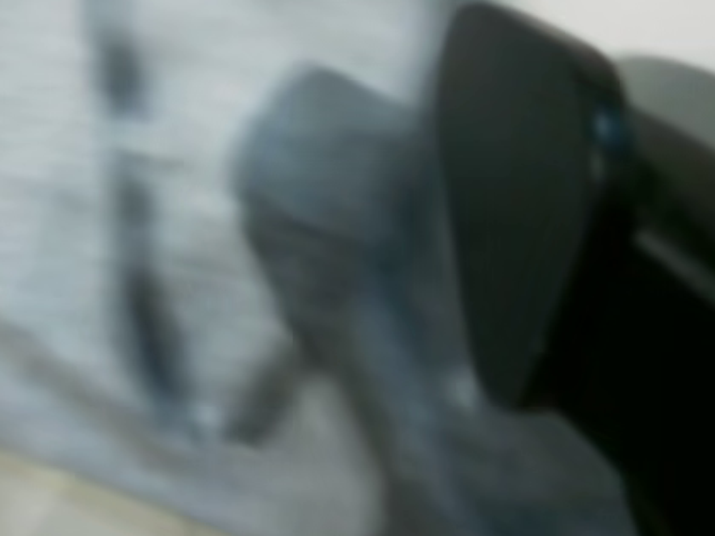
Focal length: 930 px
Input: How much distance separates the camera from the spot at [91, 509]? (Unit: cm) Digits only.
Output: 25.0
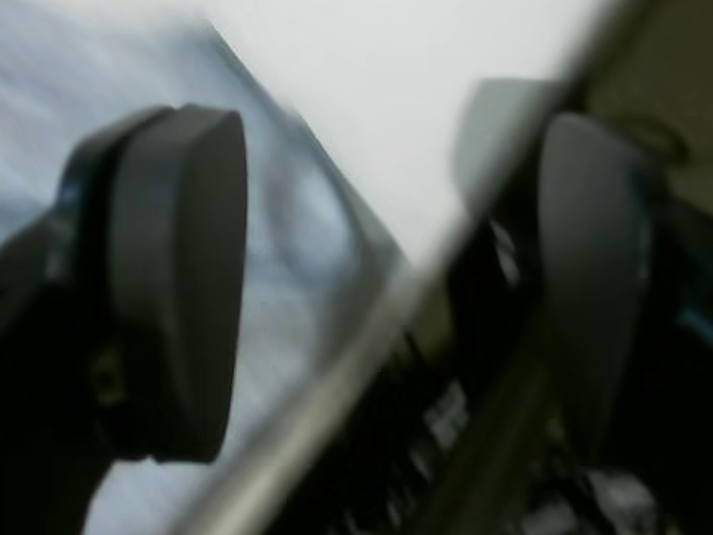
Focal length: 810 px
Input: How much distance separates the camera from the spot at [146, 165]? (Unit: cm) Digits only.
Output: 8.8
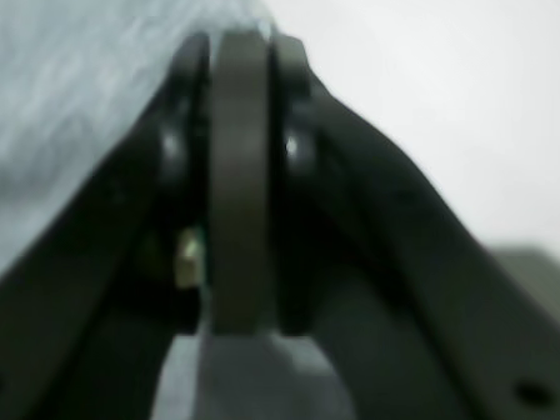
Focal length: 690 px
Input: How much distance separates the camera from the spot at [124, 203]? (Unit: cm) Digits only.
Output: 8.2
